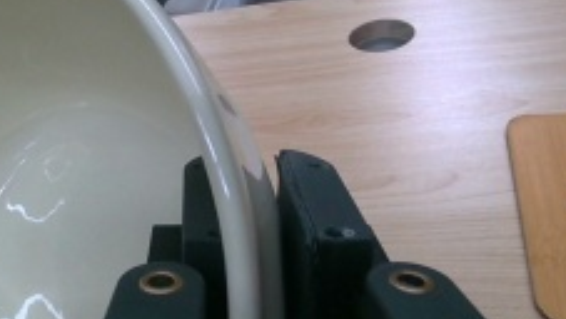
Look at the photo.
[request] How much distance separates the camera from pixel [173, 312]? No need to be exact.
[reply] around 65 mm
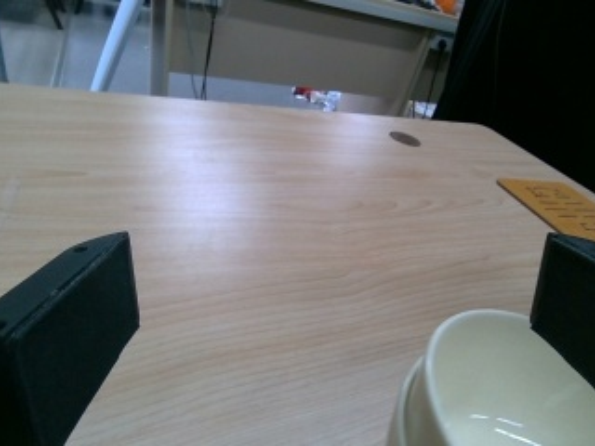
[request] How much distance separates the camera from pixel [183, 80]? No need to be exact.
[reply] around 1674 mm
